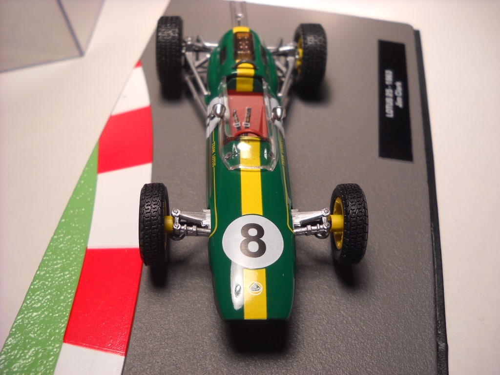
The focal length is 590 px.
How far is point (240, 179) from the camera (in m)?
0.10
